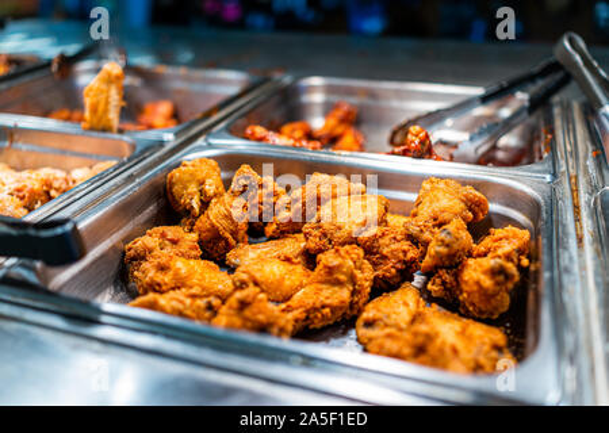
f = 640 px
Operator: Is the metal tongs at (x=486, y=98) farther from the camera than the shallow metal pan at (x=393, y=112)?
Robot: no
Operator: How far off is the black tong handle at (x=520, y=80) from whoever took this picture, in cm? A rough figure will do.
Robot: roughly 56 cm
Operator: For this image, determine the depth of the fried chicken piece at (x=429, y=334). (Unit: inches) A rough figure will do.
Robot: roughly 14 in
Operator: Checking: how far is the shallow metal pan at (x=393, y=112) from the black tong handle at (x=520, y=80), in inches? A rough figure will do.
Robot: roughly 5 in
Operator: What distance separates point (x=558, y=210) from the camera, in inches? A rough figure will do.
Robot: roughly 16 in
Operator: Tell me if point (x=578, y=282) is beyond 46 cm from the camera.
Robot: no
